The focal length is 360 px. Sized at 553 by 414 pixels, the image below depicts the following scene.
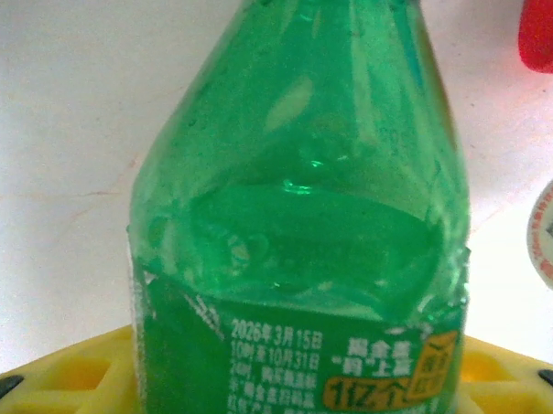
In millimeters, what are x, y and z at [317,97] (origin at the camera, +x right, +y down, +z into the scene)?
(10, -26, 86)

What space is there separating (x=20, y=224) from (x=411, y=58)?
0.12 m

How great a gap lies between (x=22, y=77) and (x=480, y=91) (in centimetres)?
11.7

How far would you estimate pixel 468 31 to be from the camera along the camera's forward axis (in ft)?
0.28

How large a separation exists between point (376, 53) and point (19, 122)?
94mm

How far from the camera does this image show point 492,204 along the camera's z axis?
97 millimetres

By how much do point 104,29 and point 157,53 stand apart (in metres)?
0.01

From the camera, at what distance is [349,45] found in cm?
8.2

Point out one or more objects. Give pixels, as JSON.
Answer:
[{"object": "green bottle", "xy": [299, 212]}]

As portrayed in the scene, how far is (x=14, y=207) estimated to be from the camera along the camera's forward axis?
103 mm

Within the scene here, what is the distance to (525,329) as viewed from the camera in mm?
109

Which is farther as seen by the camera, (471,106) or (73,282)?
(73,282)

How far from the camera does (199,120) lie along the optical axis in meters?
0.09

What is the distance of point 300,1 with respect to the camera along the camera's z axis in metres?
0.08

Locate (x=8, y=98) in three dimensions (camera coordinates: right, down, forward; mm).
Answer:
(-71, -29, 93)

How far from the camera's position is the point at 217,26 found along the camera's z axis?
0.09m

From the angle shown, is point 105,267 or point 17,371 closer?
point 17,371
